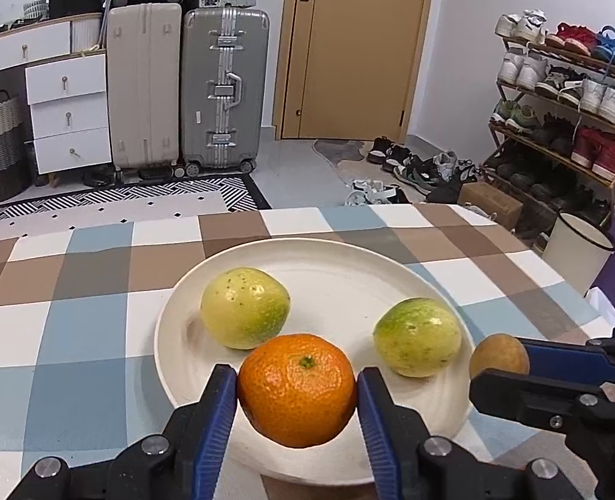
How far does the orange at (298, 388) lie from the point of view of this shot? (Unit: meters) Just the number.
0.11
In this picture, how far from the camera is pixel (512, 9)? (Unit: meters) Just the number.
1.39
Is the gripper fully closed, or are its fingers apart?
The gripper is partly open, with its fingers apart on either side of an orange citrus fruit.
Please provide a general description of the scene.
The scene shows an indoor room viewed across a table with a checked cloth, on which a round plate holds yellow-green fruit, while a gripper is positioned around an orange citrus fruit. In the background, there are two upright suitcases, a white set of drawers and a closed door. Shoes are arranged on a rack to the right, with more placed on the floor.
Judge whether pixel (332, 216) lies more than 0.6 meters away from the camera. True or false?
false
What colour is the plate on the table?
The plate is an off-white or cream colour.
